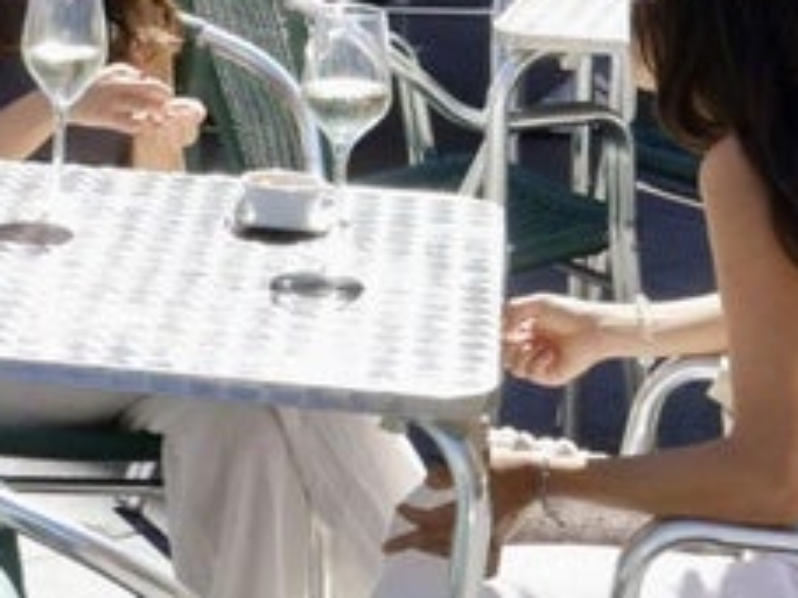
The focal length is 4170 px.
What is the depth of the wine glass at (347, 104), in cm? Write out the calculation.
Endpoints: (327, 4), (347, 182)
Actual size ≈ 18.9 cm
Size in pixels = √((347 - 327)² + (182 - 4)²) = 179 px
Distance = focal length · actual size / size in pixels = 4170 · 18.9 / 179 = 440.3 cm
